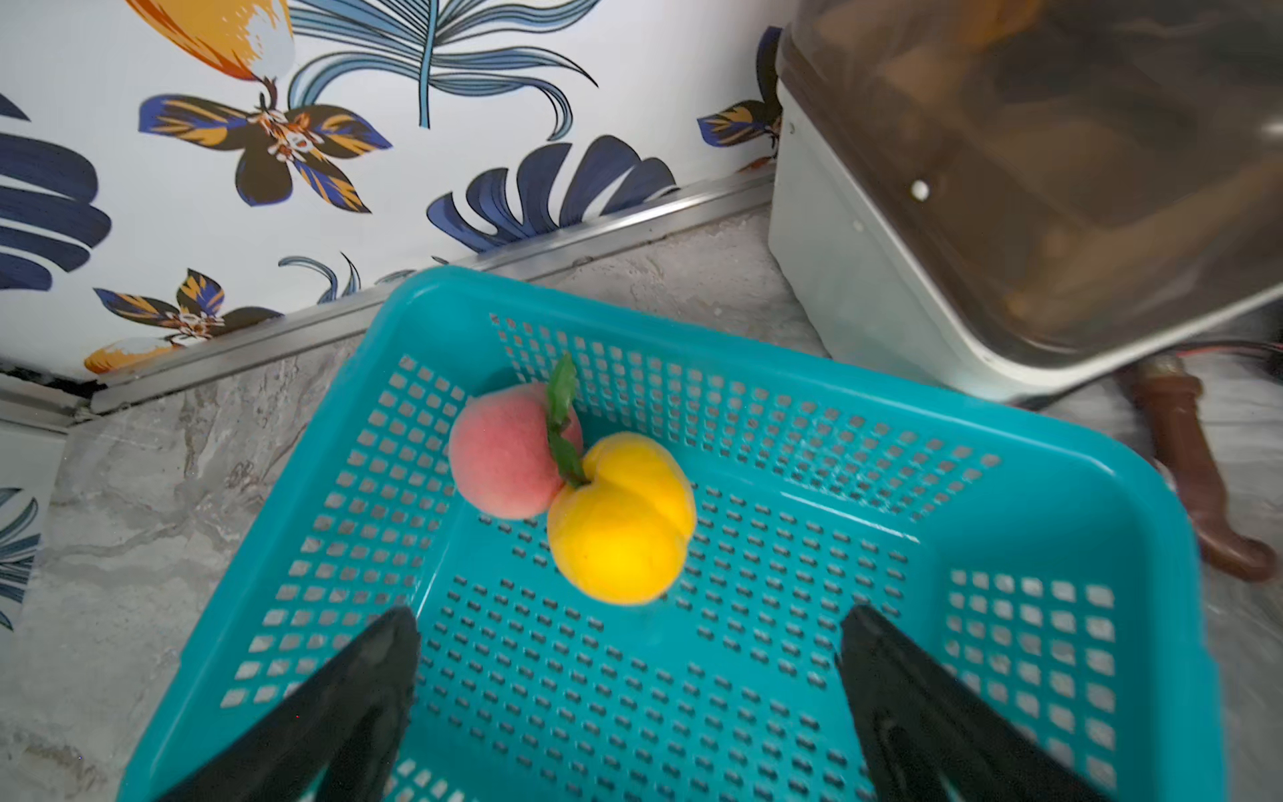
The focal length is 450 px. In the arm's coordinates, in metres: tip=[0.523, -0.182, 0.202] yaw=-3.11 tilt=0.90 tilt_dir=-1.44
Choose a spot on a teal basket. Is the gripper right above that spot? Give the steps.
Teal basket: pixel (764, 369)
Where the gripper would land: (672, 610)
Offset right in the image ≈ 0.049 m
Offset up in the image ≈ 0.093 m
Image right, in the arm's axes = (cos(yaw), sin(yaw)) = (cos(-3.11), sin(-3.11)) = (-1.000, -0.032)
Image up, in the arm's axes = (-sin(yaw), cos(yaw)) = (0.032, -1.000)
Move = offset right * image right + offset up * image up = 0.049 * (-1.000, -0.032) + 0.093 * (0.032, -1.000) = (-0.046, -0.095) m
New position = tip + move = (0.523, -0.182) + (-0.046, -0.095) = (0.477, -0.277) m
Length of the move = sqrt((-0.046)^2 + (-0.095)^2) = 0.106 m
Lined up (within 0.02 m)? 0.106 >= 0.02, so no
